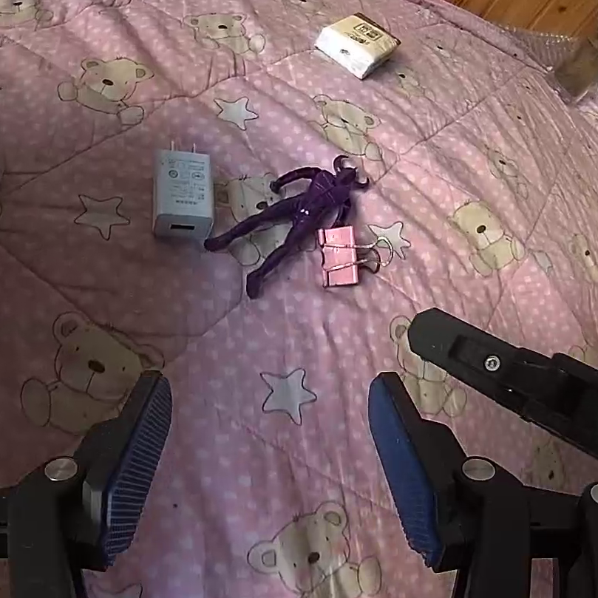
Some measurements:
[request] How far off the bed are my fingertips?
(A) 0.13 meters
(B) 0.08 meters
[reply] B
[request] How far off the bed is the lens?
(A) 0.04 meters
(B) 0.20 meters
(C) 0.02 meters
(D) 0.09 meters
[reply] B
